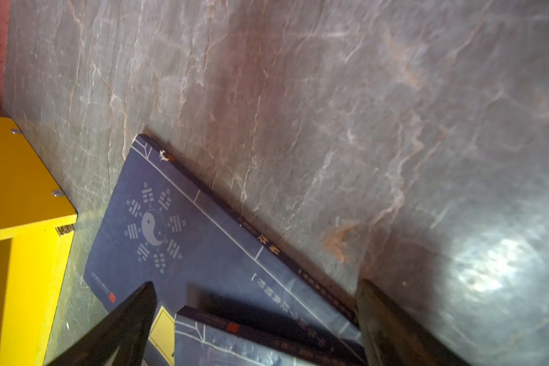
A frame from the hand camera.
Would taping a card over the right half of the image leave the navy book at column 171, row 238 mostly uncovered?
yes
Would a gripper starting at the left edge of the image have less or more risk of hitting the yellow label at column 161, row 336 than one at the right edge?
more
